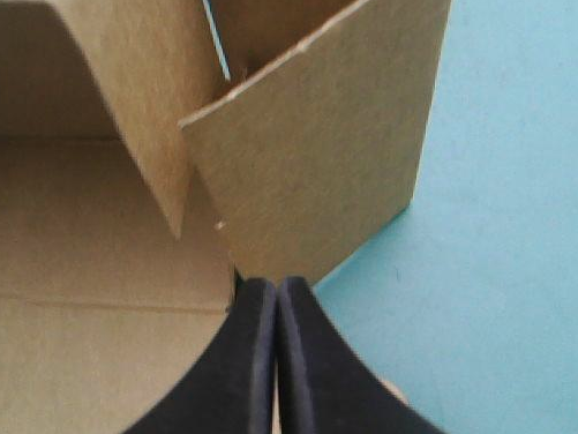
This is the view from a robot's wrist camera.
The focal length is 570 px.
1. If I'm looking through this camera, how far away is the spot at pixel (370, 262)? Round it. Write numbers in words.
thirty-three centimetres
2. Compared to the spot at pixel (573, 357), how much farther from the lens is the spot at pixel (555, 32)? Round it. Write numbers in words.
five centimetres
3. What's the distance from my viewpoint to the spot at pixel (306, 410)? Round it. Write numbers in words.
eight centimetres
